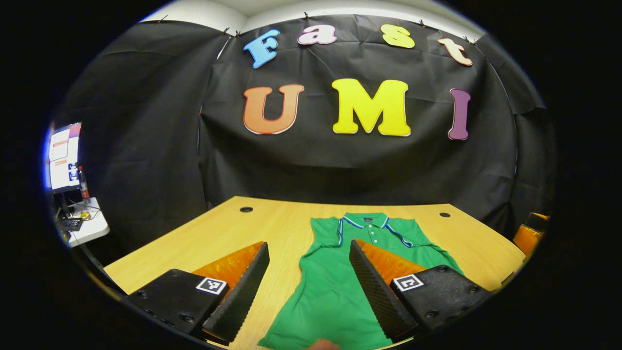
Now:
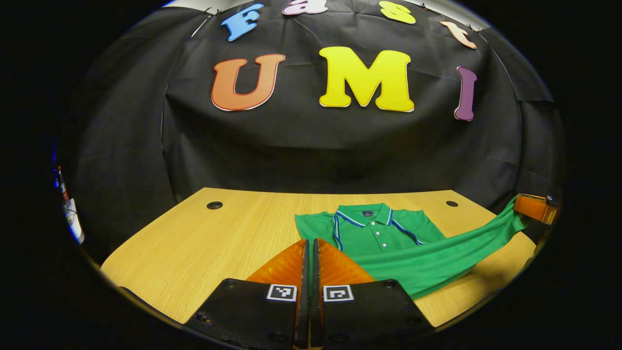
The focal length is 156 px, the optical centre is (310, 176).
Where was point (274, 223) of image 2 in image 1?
[294, 224]
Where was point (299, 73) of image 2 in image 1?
[316, 102]
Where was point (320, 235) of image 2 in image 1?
[329, 232]
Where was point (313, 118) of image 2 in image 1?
[327, 142]
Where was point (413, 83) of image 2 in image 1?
[410, 109]
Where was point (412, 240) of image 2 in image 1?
[399, 239]
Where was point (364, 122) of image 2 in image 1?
[369, 145]
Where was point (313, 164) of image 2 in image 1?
[327, 180]
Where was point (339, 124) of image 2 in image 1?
[348, 147]
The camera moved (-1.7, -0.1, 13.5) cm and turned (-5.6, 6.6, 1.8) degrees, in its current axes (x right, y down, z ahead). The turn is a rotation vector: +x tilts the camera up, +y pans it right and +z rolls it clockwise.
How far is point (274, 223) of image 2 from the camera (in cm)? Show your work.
In image 1: (294, 224)
Lens distortion: too large to triangulate
Depth ~ 40.9 cm
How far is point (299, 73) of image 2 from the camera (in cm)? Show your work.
In image 1: (316, 102)
Lens distortion: too large to triangulate
Depth ~ 43.1 cm
